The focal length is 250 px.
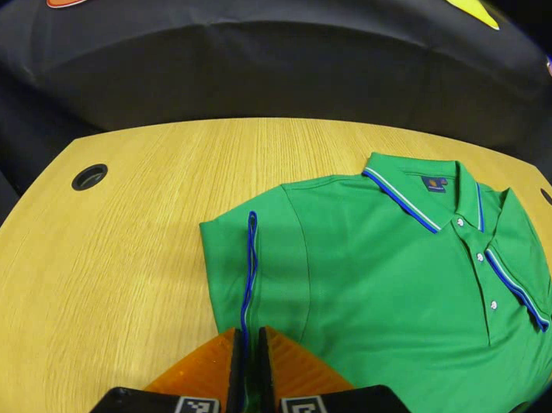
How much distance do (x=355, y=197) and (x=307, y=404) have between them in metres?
0.202

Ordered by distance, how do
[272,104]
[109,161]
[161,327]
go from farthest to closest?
[272,104]
[109,161]
[161,327]

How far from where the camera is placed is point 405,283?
15.8 cm

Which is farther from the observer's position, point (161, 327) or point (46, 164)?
point (46, 164)

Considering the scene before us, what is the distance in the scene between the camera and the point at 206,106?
34.0 cm

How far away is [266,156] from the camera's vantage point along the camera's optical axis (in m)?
0.279

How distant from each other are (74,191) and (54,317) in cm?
18.0

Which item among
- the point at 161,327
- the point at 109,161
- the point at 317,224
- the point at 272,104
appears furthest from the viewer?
the point at 272,104

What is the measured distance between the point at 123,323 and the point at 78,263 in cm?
8.3

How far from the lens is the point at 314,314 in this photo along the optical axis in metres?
0.142

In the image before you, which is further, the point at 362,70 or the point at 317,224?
the point at 362,70

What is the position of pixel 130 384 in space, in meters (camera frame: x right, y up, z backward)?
(-0.089, -0.125, -0.095)

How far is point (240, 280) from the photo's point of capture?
0.161 m

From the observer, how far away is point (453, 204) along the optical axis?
0.753 ft

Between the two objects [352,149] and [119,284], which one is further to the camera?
[352,149]

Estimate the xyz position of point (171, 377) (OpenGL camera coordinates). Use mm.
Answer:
(-42, -79, -72)

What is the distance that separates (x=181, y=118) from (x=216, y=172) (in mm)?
176

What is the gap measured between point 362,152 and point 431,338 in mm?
249

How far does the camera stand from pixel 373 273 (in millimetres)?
165

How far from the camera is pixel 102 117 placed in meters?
0.316

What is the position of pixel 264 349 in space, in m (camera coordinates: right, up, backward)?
(-0.004, -0.082, -0.106)

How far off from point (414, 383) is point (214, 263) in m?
0.172

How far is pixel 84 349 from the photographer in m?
0.106
